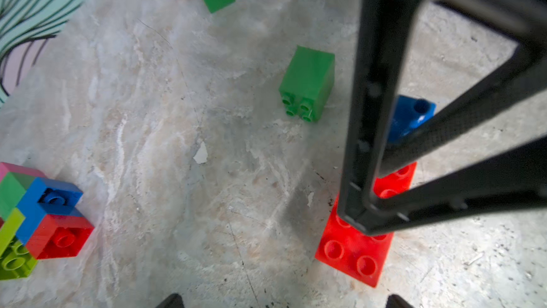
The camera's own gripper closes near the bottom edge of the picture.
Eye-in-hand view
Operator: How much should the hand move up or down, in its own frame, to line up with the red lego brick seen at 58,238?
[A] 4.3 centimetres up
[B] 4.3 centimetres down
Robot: B
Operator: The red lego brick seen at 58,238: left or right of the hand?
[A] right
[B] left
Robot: B
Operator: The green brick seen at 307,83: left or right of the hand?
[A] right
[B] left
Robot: A
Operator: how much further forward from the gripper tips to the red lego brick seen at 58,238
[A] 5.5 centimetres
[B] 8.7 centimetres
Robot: B
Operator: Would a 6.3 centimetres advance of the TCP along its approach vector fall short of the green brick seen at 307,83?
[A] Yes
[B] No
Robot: A
